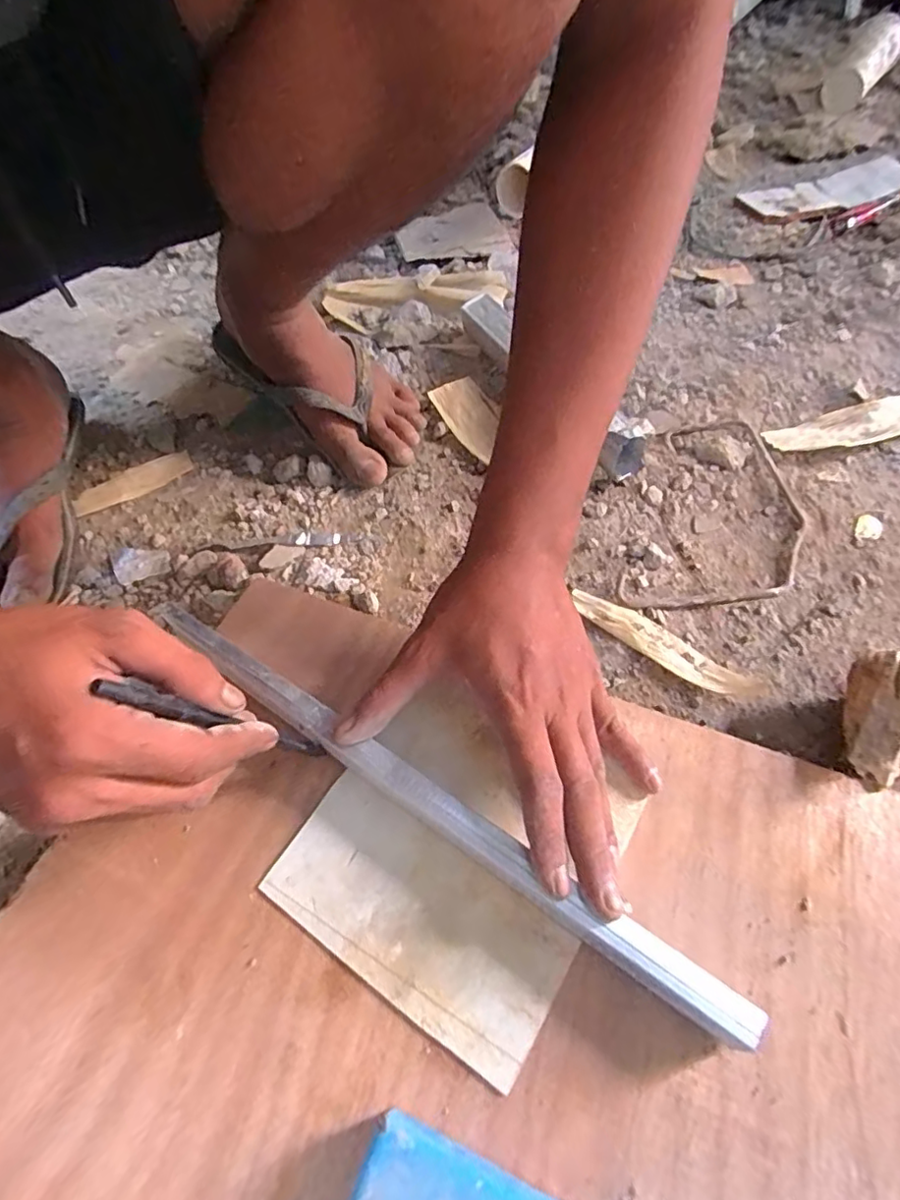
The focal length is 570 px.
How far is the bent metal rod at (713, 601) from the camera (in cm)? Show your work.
Edges: (618, 582), (795, 582)
Physical size ≈ 13.1 cm
Size in pixels = 795 − 618 = 177 px
Distance = focal length × physical size / size in pixels = 570 × 13.1 / 177 = 42.2 cm
